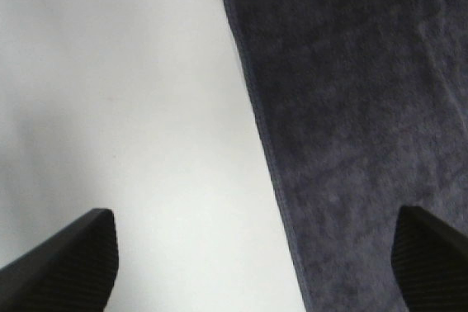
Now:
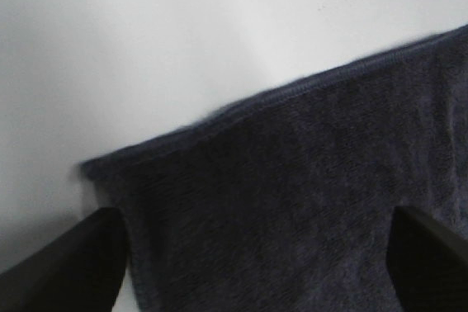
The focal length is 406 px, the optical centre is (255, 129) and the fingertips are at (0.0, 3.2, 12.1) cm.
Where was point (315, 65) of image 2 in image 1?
out of view
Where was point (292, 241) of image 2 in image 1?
[313, 6]
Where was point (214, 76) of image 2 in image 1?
out of view
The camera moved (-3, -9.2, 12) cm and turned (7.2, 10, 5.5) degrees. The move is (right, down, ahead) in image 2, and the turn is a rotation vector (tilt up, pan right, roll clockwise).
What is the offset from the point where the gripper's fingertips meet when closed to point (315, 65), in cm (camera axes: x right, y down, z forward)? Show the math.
Match in image 1: out of view, so can't triangulate
Depth ~ 17.9 cm
Right of the camera = (x - centre x) * depth / focal length = (315 - 255) * 17.9 / 406 = 2.6 cm
Down from the camera = (y - centre y) * depth / focal length = (65 - 129) * 17.9 / 406 = -2.8 cm
Offset = (right, down, depth) - fingertips = (2.6, -2.8, 17.9) - (0.0, 3.2, 12.1) = (2.6, -6.0, 5.8) cm
If I closed now, would that point be between the fingertips? no
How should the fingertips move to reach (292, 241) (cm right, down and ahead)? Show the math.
Match in image 1: (313, 6)
Lens distortion: small
Corrected for the turn = (313, 6) rotated by (-7.2, -10, -5.5) degrees = (232, 59)
Parallax in y = 59 - 241 = -182 px
Pixels from centre = 59 - 129 = -70 px
Depth = (focal length * move down - pixels from centre * move ahead) / parallax = (406 * (-9.2) - (-70) * 12) / (-182) = (-3735.2 - (-840)) / (-182) = -2895.2 / (-182) = 15.9 cm
Right of the camera = (x - centre x) * depth / focal length = (292 - 255) * 15.9 / 406 = 1.4 cm
Down from the camera = (y - centre y) * depth / focal length = (241 - 129) * 15.9 / 406 = 4.4 cm
Offset = (right, down, depth) - fingertips = (1.4, 4.4, 15.9) - (0.0, 3.2, 12.1) = (1.4, 1.2, 3.8) cm
If I closed now, would that point be between the fingertips? no
